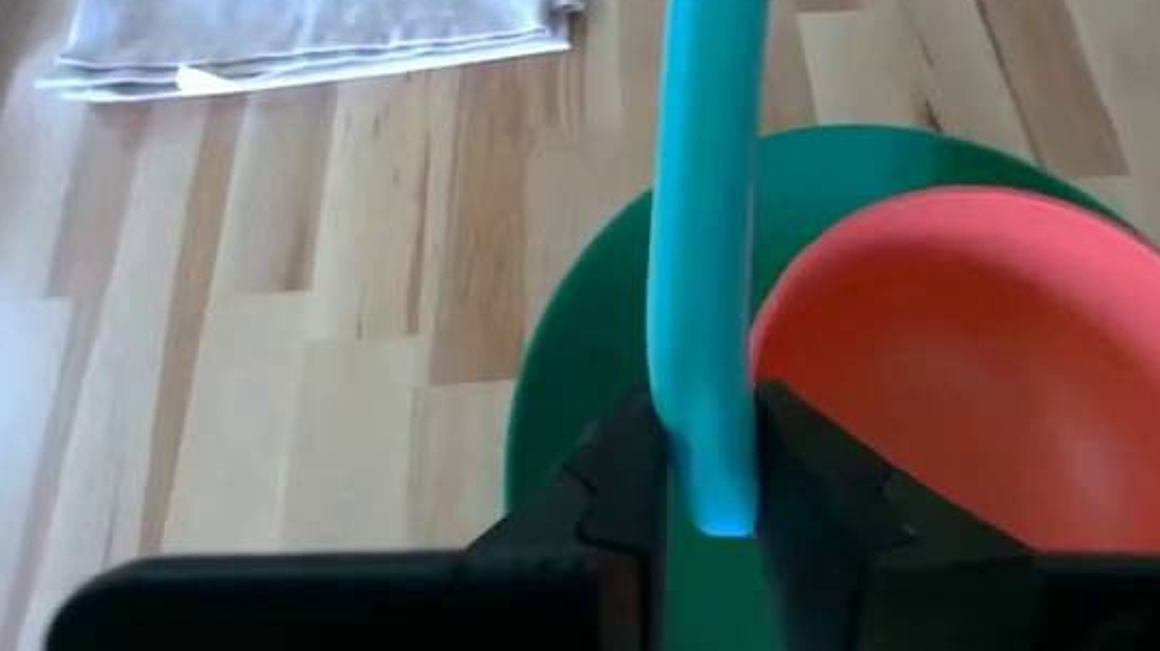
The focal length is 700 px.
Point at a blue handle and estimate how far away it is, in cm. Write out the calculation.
Position in the image: (695, 399)
Edge pixels: (652, 214), (749, 217)
Apparent size = √((749 - 652)² + (217 - 214)²) = 97 px
Actual size ≈ 1.2 cm
Distance from the camera = focal length · actual size / apparent size = 700 · 1.2 / 97 = 8.7 cm
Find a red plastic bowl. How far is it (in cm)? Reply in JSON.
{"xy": [979, 323], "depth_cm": 25.5}
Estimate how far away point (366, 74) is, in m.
0.33
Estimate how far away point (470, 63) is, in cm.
33.6
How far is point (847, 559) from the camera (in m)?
0.07
